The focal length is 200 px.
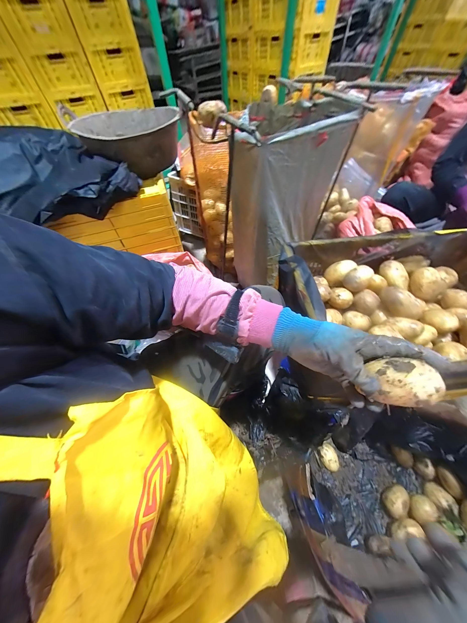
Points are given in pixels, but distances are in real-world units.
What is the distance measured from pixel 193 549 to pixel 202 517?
0.034 metres

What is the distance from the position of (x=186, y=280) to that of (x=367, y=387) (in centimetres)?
27.7

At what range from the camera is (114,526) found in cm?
18.2

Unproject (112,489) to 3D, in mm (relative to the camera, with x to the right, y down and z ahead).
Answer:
(-113, 166, 187)

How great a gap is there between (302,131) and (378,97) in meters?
0.417

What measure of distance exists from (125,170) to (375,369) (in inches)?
30.51

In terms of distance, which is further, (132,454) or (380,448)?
(380,448)

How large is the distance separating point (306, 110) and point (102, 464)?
3.024 feet

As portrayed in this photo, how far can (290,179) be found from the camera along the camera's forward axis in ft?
1.830

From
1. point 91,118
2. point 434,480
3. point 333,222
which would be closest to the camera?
point 434,480

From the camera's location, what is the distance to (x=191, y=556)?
268 mm

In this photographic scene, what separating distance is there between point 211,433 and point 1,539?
1.039 feet

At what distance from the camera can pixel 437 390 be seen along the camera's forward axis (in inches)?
8.24

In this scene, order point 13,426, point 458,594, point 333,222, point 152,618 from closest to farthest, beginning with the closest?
1. point 13,426
2. point 458,594
3. point 152,618
4. point 333,222

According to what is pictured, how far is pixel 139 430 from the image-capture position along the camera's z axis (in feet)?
0.742

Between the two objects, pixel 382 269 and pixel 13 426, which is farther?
pixel 382 269

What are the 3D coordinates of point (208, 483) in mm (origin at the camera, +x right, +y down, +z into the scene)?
(-42, 287, 335)

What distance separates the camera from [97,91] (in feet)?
5.944

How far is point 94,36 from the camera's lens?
1531 mm

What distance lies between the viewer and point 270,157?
47.9 centimetres

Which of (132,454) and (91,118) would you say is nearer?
(132,454)

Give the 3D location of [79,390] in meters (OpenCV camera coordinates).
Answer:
(-0.143, 0.073, 0.186)

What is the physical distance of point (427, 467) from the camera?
604 mm
